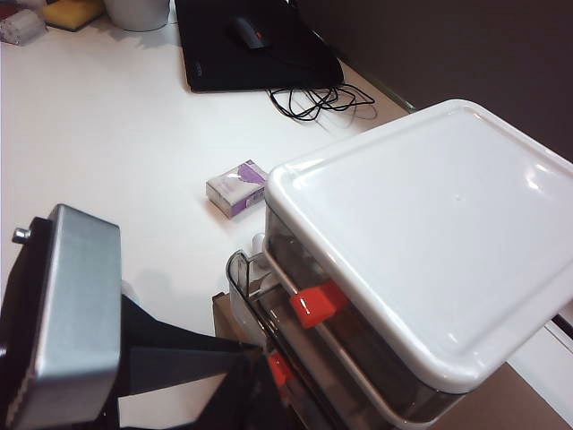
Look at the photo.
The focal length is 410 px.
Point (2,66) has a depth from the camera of 0.68 m.
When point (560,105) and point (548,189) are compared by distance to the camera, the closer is point (548,189).
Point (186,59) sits 0.71 m from the camera.
